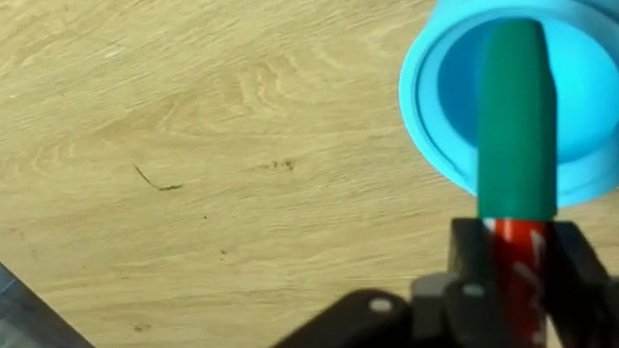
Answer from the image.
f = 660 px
Distance to pixel (425, 108) exceeds distance to pixel (535, 88) by how much? (Unit: inches) No need to be exact. Format: JSON
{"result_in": 4}
How far away does the thin red-and-green marker located at (517, 156) sit from the point where this was shot? (Unit: inches) No need to be exact. Format: JSON
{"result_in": 6}
What depth does the camera see pixel (281, 122) at? (Unit: inches) No need to be exact. Format: JSON
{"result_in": 16}
Determine whether pixel (137, 137) is located at a distance greater than 30 inches from the camera. Format: JSON
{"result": false}
Depth reading at pixel (16, 314)? (Unit: inches) No need to be exact. Format: JSON
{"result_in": 42}
What's the distance to pixel (188, 323) from the camera position? (Unit: inches) No need to be exact. Format: JSON
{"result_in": 25}
Tell me the distance from the camera to pixel (608, 158). (Unit: inches) No need to be exact. Format: JSON
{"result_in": 10}
